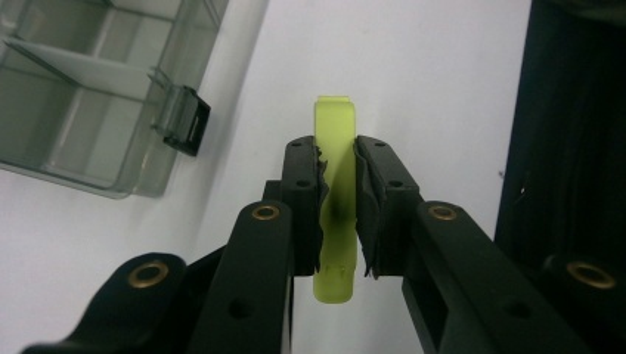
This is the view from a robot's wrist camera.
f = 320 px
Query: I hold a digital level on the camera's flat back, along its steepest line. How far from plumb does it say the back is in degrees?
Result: 80°
